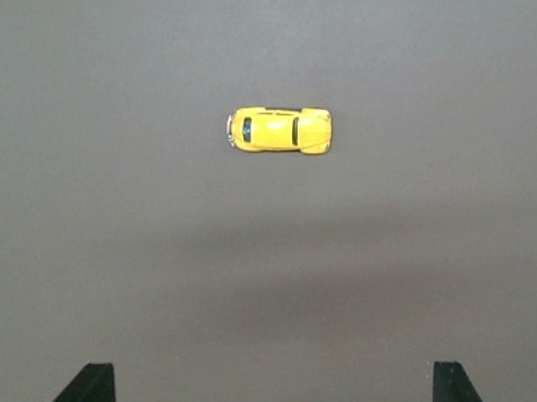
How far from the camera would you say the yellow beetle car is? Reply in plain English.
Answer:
The camera is separated from the yellow beetle car by 55.9 centimeters.
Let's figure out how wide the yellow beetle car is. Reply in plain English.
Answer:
Measured across, the yellow beetle car comes to 4.4 centimeters.
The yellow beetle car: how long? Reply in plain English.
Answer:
The longest measurement of the yellow beetle car is around 11.0 centimeters.
